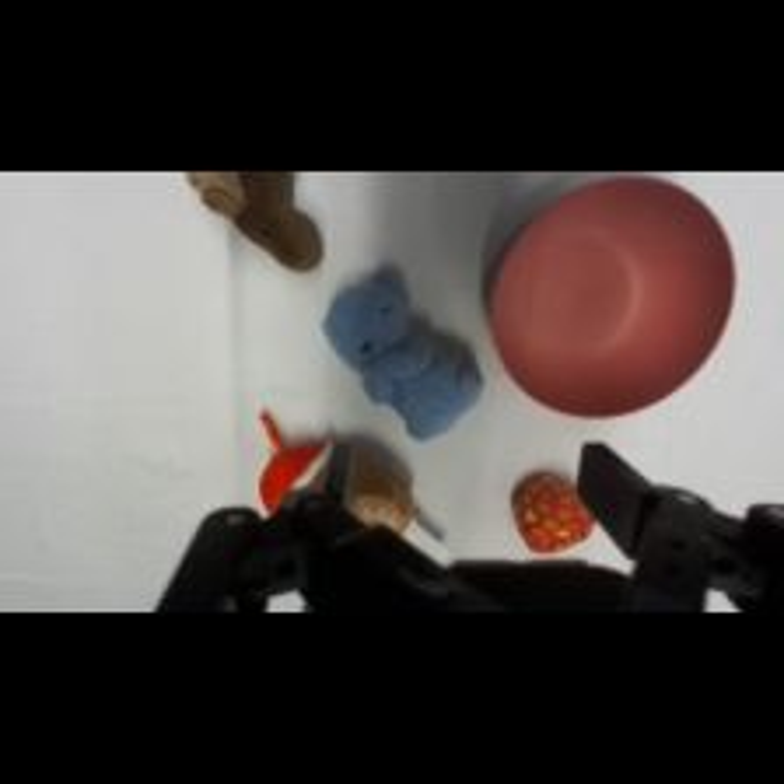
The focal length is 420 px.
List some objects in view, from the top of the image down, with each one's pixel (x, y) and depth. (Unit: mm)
- brown plush toy: [271, 218], 312 mm
- red bowl: [614, 295], 367 mm
- blue teddy bear: [432, 390], 341 mm
- orange patterned ball: [551, 519], 378 mm

